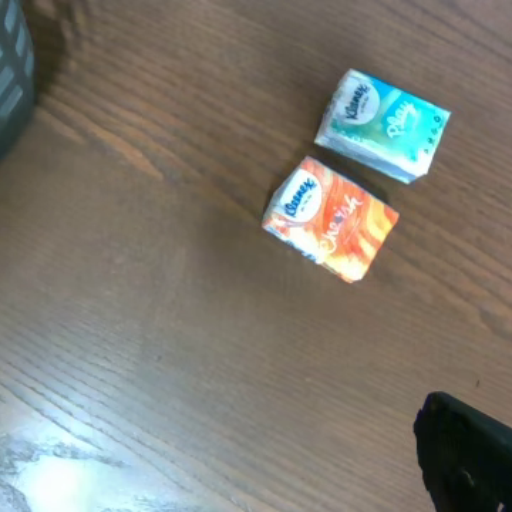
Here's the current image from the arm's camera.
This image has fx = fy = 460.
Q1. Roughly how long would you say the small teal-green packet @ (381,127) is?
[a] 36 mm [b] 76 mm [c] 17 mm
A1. b

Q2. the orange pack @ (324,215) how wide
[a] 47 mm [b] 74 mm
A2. b

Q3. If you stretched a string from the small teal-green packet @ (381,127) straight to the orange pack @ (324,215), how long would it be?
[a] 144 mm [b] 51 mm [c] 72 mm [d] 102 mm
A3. c

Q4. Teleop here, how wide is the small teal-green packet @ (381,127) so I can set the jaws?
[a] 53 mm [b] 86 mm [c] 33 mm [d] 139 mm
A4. a

